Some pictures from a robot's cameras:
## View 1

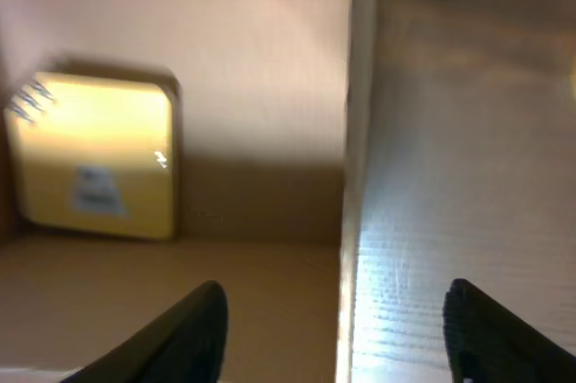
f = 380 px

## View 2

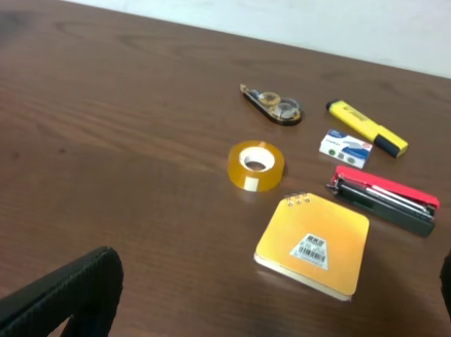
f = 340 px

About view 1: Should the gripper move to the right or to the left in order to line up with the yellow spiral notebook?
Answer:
left
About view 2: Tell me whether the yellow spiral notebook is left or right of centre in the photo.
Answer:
right
